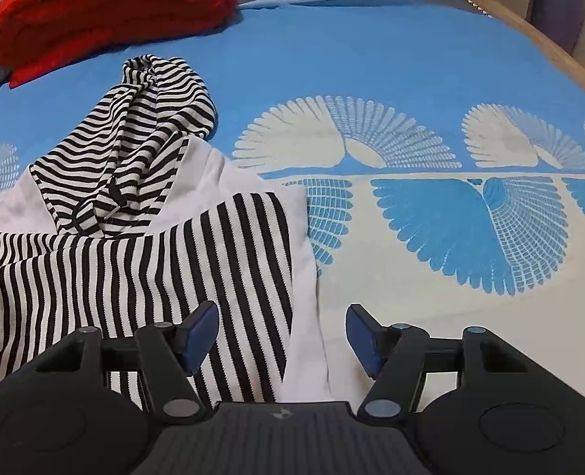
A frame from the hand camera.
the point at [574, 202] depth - 34 cm.
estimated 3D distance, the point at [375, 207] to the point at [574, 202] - 30 cm.
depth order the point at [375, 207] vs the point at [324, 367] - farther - The point at [375, 207].
